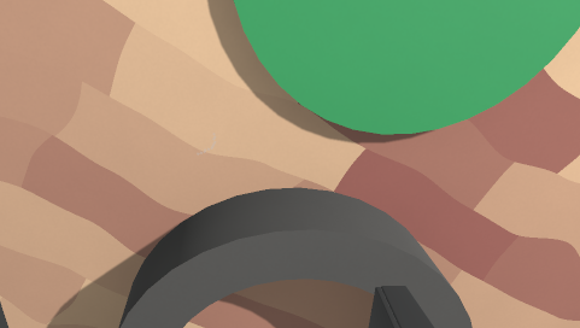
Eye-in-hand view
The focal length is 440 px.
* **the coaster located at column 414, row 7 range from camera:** 10.8 cm.
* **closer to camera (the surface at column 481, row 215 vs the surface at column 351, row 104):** The surface at column 351, row 104.
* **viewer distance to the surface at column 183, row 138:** 11.6 cm.
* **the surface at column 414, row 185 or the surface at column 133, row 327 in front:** The surface at column 133, row 327.
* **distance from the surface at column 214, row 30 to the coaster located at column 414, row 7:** 4.7 cm.
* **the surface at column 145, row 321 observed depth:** 10.7 cm.
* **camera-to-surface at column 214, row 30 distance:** 10.7 cm.
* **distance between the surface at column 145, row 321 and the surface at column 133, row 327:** 0.4 cm.
